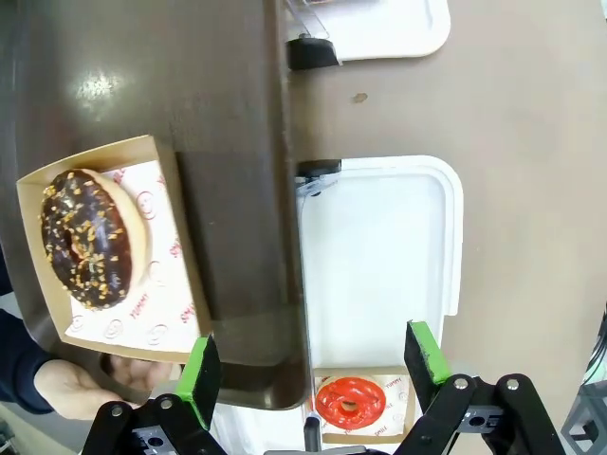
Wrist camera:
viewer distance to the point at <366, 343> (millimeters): 413
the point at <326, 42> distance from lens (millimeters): 286
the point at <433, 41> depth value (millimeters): 298
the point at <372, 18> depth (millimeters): 315
